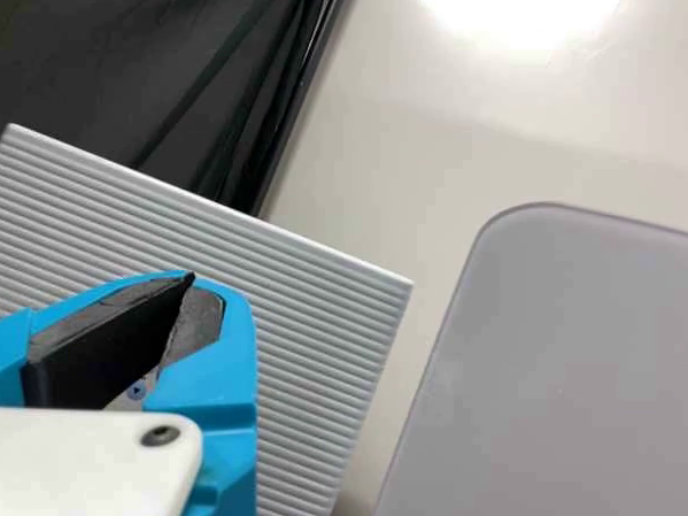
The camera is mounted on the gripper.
Which one's nearer, the point seen at (310, 322) or the spot at pixel (598, 1)?
Answer: the point seen at (310, 322)
What's the camera-distance offset of the spot at pixel (511, 4) beyond the spot at pixel (638, 385), in centimetres?
Answer: approximately 47 cm
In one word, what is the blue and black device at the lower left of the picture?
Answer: Gripper
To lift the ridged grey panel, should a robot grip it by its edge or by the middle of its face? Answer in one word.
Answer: Edge
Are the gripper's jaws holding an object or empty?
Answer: The gripper's jaws look empty.
What's nearer the camera in this picture, the spot at pixel (485, 117) or the spot at pixel (535, 287)?
Answer: the spot at pixel (535, 287)
